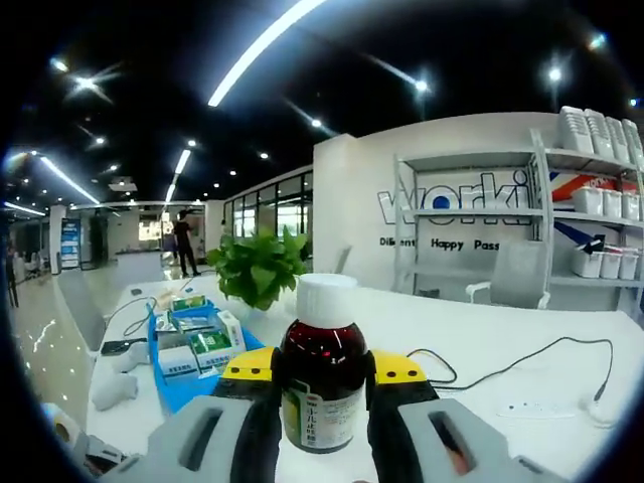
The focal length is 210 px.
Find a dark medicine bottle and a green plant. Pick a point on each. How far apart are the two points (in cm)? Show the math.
Dark medicine bottle: at (322, 376), depth: about 7.9 cm
Green plant: at (257, 272), depth: about 55.2 cm
Offset in the image plane: about 19.7 cm
Depth offset = 55.2 - 7.9 = 47.3 cm
Distance = sqrt(offset in the image plane^2 + depth offset^2) = sqrt(19.7^2 + 47.3^2) = 51.2 cm
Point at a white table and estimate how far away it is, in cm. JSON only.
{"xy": [484, 342], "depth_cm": 42.2}
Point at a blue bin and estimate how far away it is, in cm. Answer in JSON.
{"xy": [191, 348], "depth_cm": 29.5}
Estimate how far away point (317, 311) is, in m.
0.088
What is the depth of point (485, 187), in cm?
185.7
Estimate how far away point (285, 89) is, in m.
2.040
